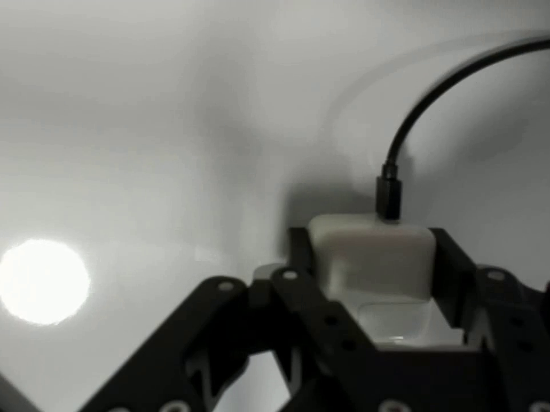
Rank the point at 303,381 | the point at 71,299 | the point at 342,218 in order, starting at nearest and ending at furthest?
the point at 303,381
the point at 342,218
the point at 71,299

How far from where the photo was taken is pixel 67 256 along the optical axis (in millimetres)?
174

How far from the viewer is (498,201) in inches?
7.02

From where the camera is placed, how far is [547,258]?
0.18 m

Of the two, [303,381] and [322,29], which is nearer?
[303,381]

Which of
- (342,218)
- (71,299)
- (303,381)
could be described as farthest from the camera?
(71,299)

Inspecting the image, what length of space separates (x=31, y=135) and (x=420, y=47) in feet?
0.51

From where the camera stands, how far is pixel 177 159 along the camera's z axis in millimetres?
170

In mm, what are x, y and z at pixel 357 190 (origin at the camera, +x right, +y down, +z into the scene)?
(35, -6, 175)

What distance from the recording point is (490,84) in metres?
0.17

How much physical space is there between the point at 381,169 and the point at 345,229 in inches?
1.61

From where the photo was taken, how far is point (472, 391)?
82mm

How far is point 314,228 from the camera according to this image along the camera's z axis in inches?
6.03

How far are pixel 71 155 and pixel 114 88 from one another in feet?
0.10

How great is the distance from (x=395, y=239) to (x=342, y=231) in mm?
19

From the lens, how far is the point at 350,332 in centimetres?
9.2

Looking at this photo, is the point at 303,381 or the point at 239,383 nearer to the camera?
the point at 303,381

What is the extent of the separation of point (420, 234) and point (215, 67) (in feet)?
0.33

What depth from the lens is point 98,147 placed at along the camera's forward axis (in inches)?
6.61

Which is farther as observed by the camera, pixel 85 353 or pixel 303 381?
pixel 85 353

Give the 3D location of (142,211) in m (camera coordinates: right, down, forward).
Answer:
(-0.053, 0.002, 0.172)

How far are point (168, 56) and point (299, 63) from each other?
51 millimetres

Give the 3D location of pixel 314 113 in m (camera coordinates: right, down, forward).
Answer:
(0.016, -0.037, 0.169)
